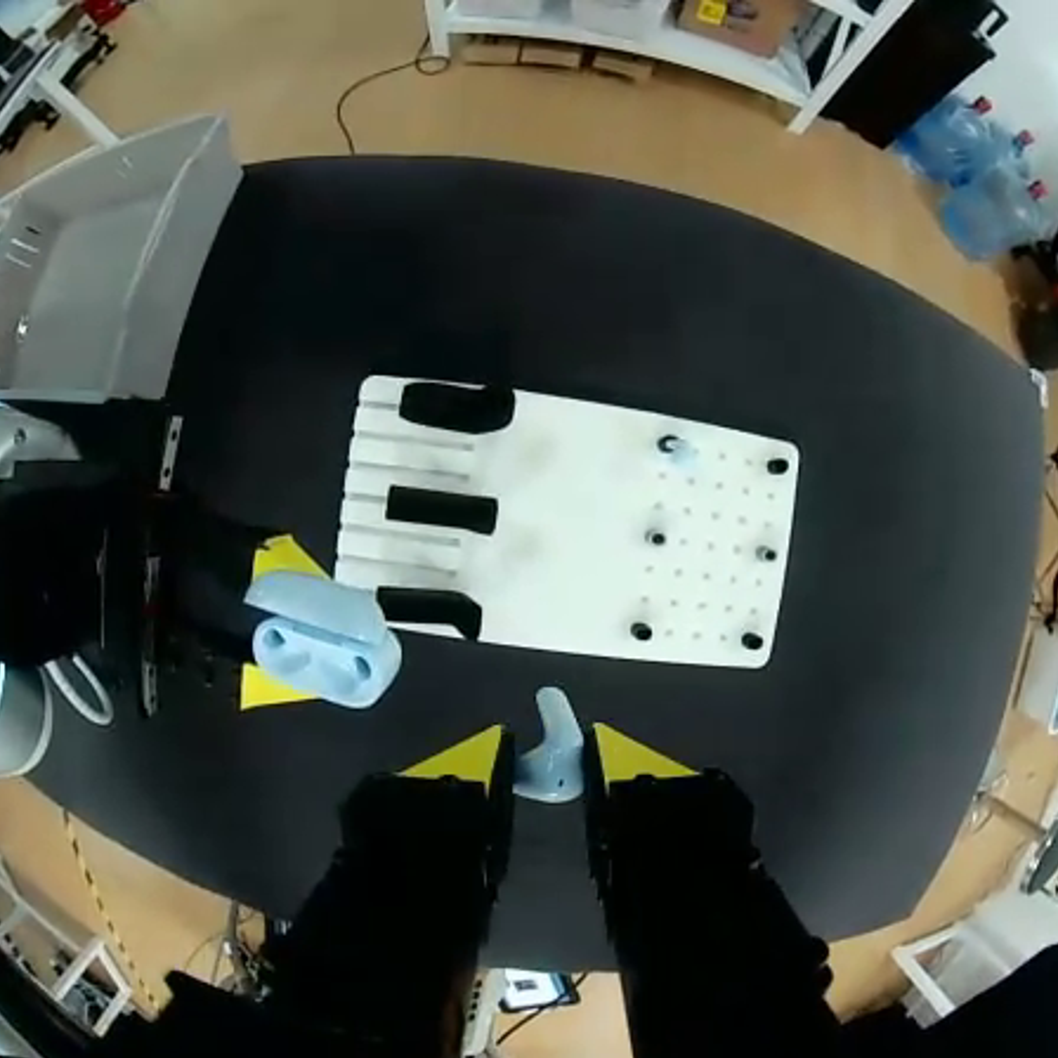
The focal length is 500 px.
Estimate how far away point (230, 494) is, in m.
0.293
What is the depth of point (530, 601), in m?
0.309
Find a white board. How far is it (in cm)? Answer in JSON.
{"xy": [624, 537], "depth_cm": 31.2}
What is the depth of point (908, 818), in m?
0.367
